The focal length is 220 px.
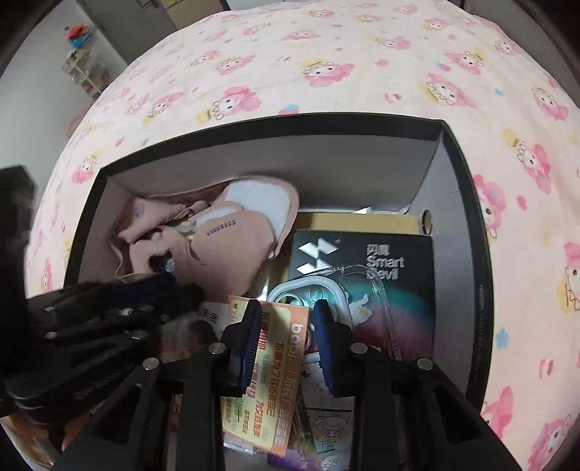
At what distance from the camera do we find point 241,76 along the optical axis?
0.302 meters

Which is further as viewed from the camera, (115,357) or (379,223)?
(379,223)

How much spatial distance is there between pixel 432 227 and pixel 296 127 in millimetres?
115

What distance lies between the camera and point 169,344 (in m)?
0.144

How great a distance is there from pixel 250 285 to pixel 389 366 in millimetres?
105

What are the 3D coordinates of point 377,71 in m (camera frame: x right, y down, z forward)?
(0.137, -0.265, 0.239)

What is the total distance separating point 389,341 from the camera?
115 millimetres

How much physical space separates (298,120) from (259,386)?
0.164 meters

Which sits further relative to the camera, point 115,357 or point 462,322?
point 462,322

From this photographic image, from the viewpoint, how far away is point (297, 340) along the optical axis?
12.0 cm

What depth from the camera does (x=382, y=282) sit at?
13.0 cm

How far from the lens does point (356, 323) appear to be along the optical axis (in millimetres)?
120

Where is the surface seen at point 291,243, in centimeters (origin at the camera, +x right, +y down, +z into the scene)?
(0.3, -0.2, 15.5)

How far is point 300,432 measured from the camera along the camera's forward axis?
0.110 m

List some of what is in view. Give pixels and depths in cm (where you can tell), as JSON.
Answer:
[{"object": "folded tan garment", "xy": [221, 239], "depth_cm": 15.8}, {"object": "black box", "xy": [482, 290]}, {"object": "orange voucher card", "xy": [268, 377], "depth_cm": 12.1}, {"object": "clear phone case", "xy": [366, 304]}, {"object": "black Smart Devil package", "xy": [398, 261], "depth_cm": 13.4}]

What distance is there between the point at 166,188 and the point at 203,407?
0.205 metres

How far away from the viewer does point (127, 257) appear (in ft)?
0.612

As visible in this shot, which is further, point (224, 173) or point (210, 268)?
point (224, 173)
